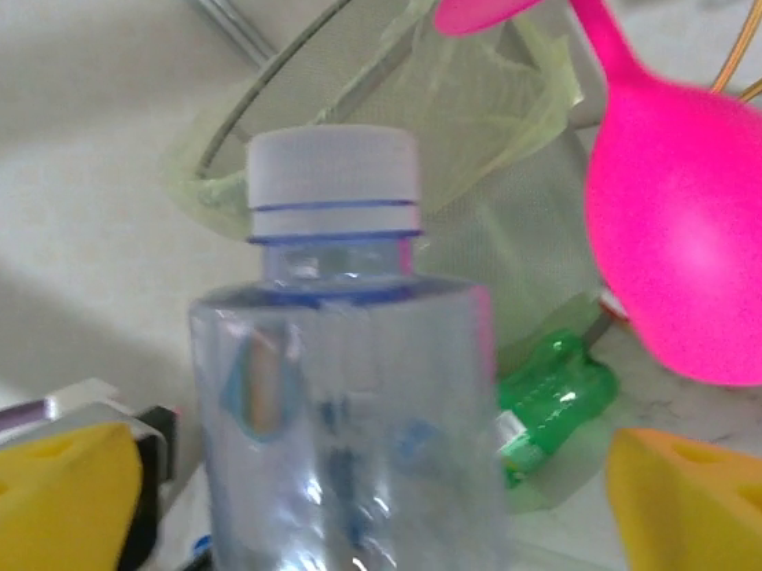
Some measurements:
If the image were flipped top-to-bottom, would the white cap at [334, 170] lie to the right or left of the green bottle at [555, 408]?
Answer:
left
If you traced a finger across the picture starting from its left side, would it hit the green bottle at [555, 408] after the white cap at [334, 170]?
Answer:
yes
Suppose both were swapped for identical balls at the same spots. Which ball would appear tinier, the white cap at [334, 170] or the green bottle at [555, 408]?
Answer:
the green bottle
